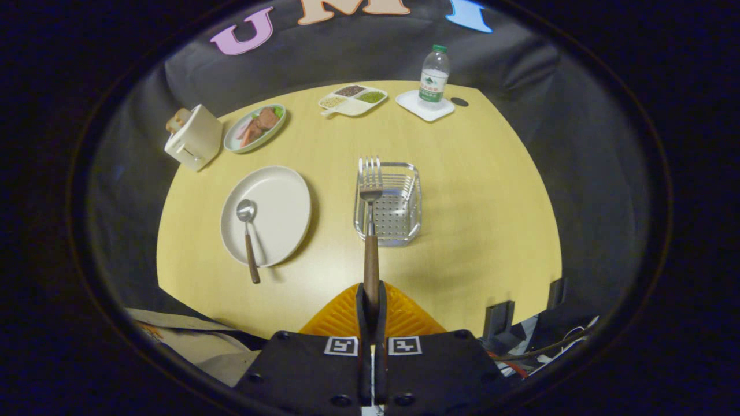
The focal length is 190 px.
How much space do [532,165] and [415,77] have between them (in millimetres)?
532

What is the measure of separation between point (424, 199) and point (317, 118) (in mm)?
357

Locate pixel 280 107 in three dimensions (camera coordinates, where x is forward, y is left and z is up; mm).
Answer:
(417, 275, 363)

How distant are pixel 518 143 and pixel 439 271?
43.9 centimetres

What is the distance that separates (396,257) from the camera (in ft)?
0.91

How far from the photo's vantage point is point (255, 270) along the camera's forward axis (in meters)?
0.23

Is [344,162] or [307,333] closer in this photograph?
[307,333]

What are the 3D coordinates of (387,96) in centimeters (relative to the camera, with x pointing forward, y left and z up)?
(41.4, -3.4, 37.0)

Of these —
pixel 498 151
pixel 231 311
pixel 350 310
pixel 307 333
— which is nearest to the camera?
pixel 307 333

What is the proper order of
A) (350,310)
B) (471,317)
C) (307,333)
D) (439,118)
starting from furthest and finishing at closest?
(439,118) → (471,317) → (350,310) → (307,333)

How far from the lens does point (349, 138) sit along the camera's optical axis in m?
0.37

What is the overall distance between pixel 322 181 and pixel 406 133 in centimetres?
21.3

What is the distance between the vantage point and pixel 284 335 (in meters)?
0.06

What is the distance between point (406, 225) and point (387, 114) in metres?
0.32

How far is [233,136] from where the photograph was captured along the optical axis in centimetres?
40.5

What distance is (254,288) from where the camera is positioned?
0.897ft

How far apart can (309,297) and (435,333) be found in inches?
9.92

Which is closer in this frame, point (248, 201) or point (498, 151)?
point (248, 201)

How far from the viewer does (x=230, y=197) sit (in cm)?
30.8

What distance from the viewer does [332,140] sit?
1.228 feet

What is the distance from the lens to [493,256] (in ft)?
0.88

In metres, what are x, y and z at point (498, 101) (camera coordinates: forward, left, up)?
(0.500, -0.498, 0.526)

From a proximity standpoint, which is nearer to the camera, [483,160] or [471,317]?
[471,317]
